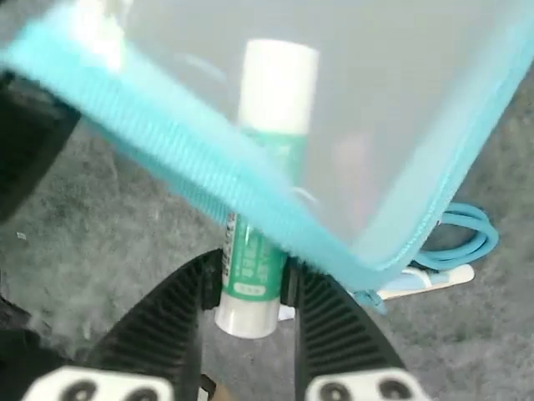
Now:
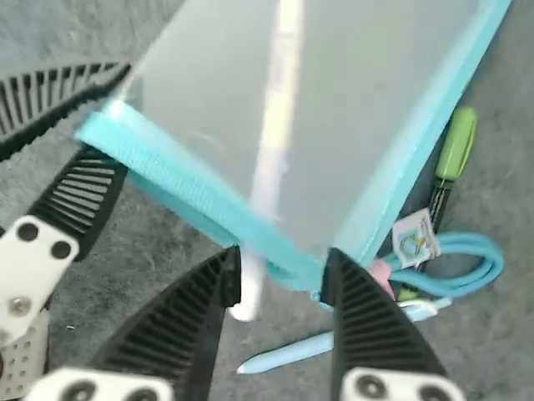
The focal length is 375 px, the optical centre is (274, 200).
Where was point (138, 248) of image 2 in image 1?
[98, 150]
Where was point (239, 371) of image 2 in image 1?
hidden
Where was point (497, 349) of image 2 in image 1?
[487, 293]
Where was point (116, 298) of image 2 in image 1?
[73, 207]
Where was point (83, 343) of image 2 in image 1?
[37, 253]
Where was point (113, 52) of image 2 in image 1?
out of view
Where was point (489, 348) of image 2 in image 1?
[479, 291]
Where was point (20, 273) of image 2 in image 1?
out of view
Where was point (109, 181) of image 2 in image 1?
moved
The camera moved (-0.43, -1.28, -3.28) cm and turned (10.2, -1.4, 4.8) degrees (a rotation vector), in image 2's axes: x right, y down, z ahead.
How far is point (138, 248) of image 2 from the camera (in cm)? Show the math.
In image 1: (98, 150)
Lens distortion: small
Without the rotation = (98, 150) rotated by (-10.2, 1.4, -4.8) degrees = (109, 231)
Disparity in x = 109 − 138 = -29 px
Pixels from centre = 109 − 274 = -165 px
Depth = (focal length × move right − pixels from centre × move ahead) ÷ disparity = (375 × (-0.43) − (-165) × (-3.28)) ÷ (-29) = (-161.25 − 541.2) ÷ (-29) = -702.45 ÷ (-29) = 24.2 cm
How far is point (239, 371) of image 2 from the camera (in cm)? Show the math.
In image 1: hidden, so can't triangulate
Depth ≈ 25.5 cm
